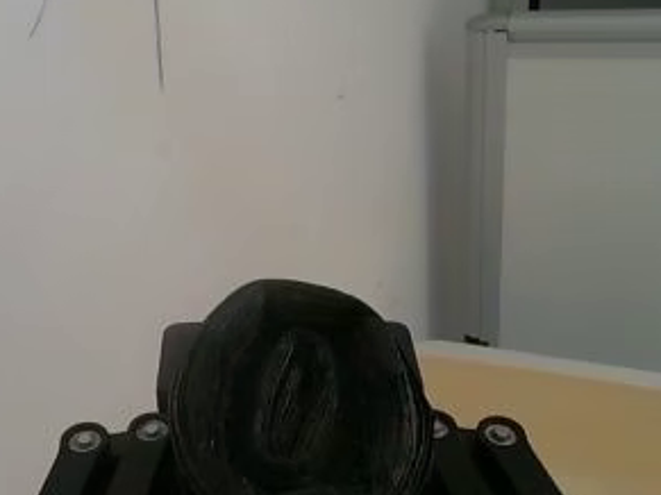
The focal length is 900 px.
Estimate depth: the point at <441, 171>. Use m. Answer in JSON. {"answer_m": 1.051}
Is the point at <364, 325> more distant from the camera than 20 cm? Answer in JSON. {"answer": false}
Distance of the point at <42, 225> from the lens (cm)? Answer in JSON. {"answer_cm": 32.3}
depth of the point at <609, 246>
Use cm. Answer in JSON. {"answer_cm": 104.7}
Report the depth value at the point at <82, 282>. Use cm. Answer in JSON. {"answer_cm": 35.5}
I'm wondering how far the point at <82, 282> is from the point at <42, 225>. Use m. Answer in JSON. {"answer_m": 0.039}
